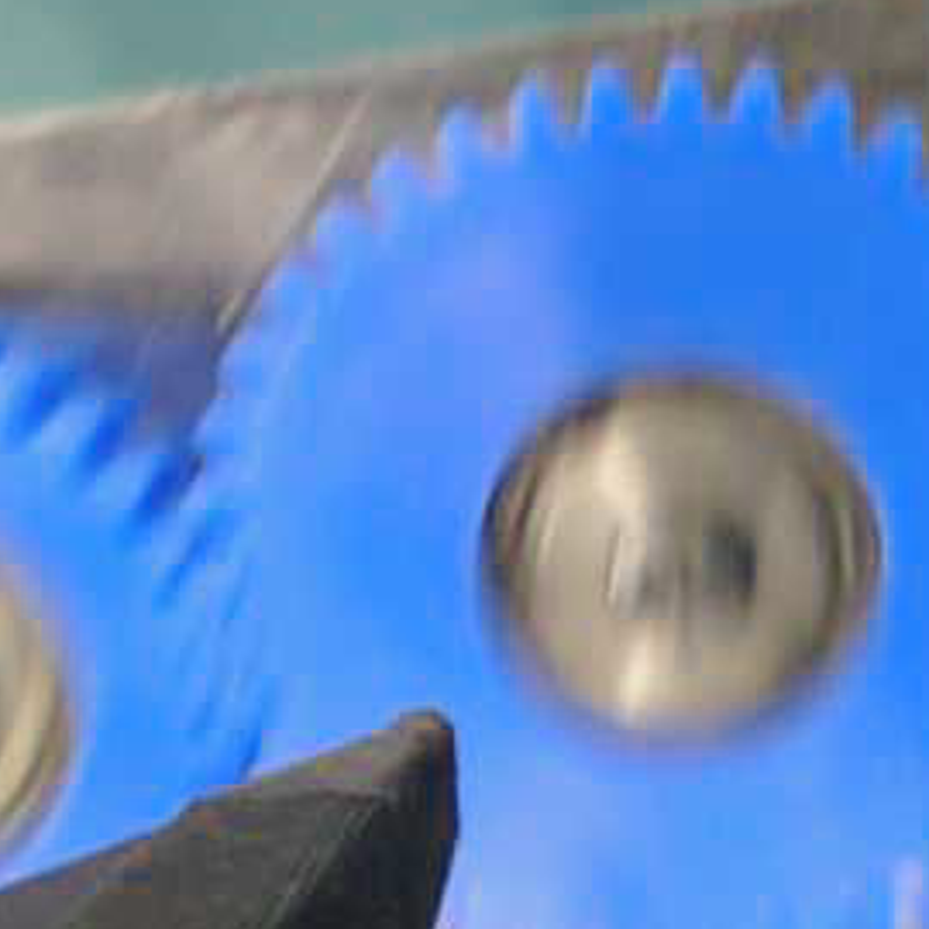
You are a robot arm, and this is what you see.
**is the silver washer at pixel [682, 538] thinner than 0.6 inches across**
no

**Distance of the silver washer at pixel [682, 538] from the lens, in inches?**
approx. 7.1 inches

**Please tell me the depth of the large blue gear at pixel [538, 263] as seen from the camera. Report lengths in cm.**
approx. 18.2 centimetres

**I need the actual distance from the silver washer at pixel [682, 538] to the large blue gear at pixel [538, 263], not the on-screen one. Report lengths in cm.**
approx. 2.5 centimetres

